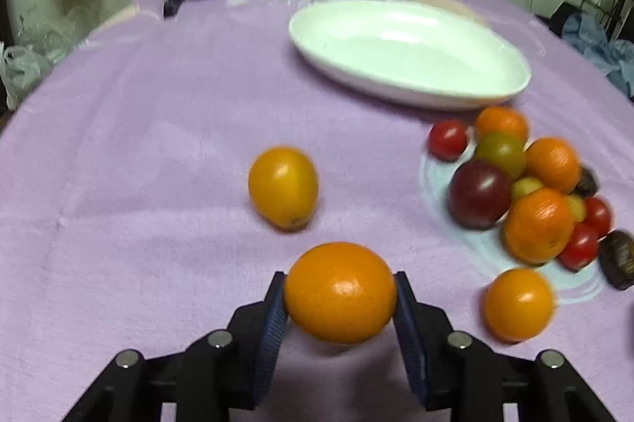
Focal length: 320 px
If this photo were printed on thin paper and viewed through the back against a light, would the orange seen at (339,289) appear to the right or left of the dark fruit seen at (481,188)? Right.
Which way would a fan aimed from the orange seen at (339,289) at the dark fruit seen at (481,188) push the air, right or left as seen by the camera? Right.
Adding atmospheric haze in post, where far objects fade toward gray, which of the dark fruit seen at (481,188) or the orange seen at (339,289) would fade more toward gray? The dark fruit.
